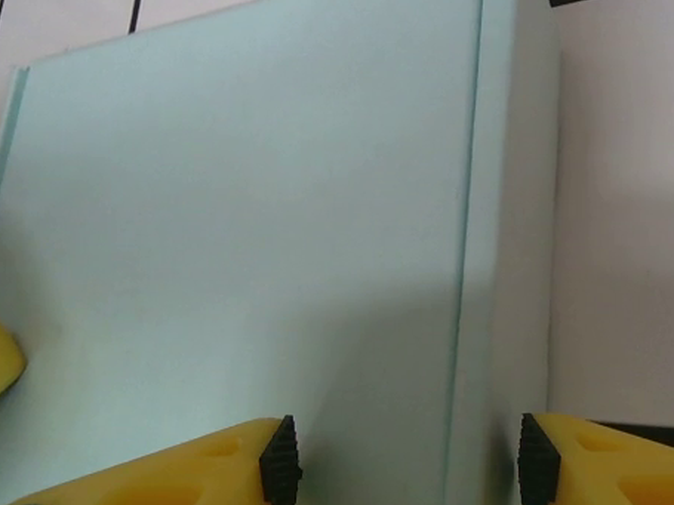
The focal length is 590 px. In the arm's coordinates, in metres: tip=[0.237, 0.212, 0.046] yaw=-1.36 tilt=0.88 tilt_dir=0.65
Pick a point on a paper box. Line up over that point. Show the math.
Paper box: pixel (248, 240)
Going straight down, the gripper lands at: (408, 447)
Offset right in the image ~ -0.032 m
Offset up in the image ~ 0.038 m
Image right, in the arm's axes = (cos(yaw), sin(yaw)) = (cos(-1.36), sin(-1.36)) = (0.209, -0.978)
Image up, in the arm's axes = (-sin(yaw), cos(yaw)) = (0.978, 0.209)
Move = offset right * image right + offset up * image up = -0.032 * (0.209, -0.978) + 0.038 * (0.978, 0.209) = (0.030, 0.039) m
New position = tip + move = (0.237, 0.212) + (0.030, 0.039) = (0.267, 0.251) m
Distance to move = sqrt(0.030**2 + 0.039**2) = 0.049 m
Already lined up (within 0.02 m)? 0.049 >= 0.02, so no
